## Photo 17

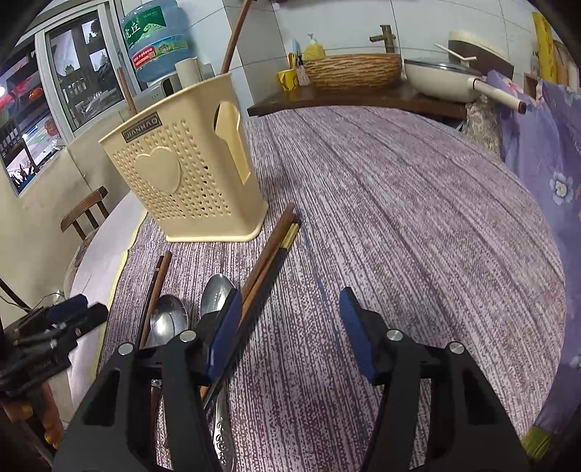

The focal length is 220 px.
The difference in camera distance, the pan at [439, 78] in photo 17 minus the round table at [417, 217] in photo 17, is 21.1 centimeters.
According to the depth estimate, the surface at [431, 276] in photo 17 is 14.9 centimeters from the camera.
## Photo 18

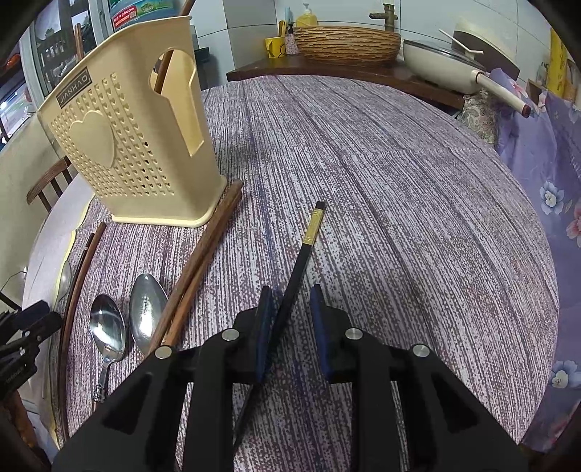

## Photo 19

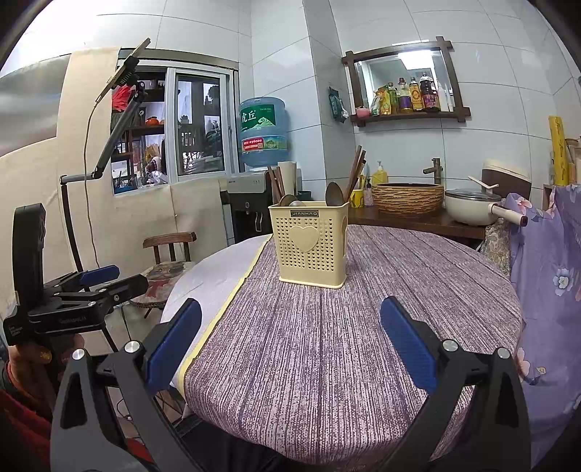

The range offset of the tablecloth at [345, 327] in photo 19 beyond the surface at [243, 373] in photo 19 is 7.0 centimeters.
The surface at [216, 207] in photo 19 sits 121.9 centimeters from the camera.
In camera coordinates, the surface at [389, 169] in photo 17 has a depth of 26.1 centimeters.
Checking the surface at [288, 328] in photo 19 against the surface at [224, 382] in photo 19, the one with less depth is the surface at [224, 382] in photo 19.
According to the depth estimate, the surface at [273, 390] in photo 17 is 12.0 centimeters from the camera.
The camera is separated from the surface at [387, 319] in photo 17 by 13.8 centimeters.
